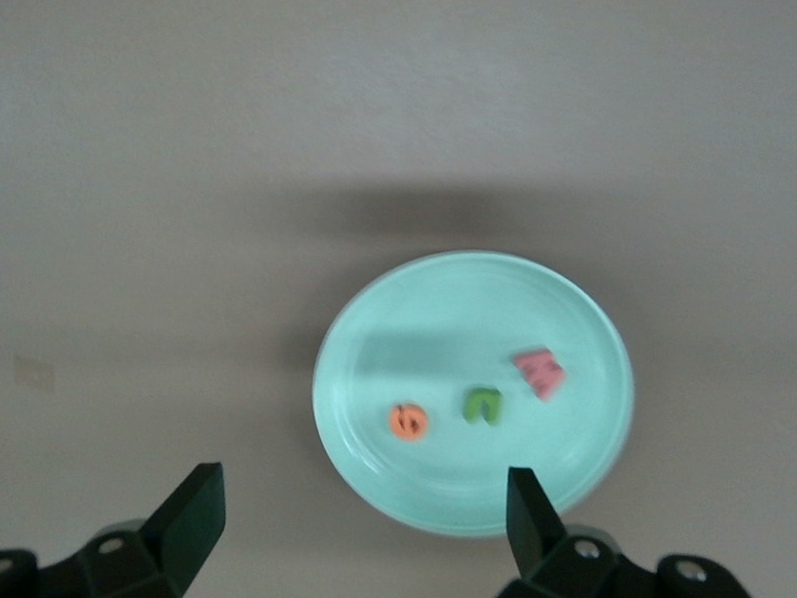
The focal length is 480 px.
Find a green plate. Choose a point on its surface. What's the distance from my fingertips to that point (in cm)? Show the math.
Where the fingertips would meet: pixel (369, 476), depth ≈ 16.4 cm
Green plate: pixel (467, 305), depth ≈ 30.6 cm
Forward = object depth - fingertip depth = 30.6 - 16.4 = 14.2 cm
Right of the fingertips ≈ 5.3 cm
Down from the fingertips ≈ -5.7 cm
Straight-line distance = √(forward² + right² + down²) = √(14.2² + 5.3² + (-5.7)²) = 16.2 cm
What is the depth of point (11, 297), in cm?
33.2
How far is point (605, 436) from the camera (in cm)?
30.8
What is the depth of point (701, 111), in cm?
26.9
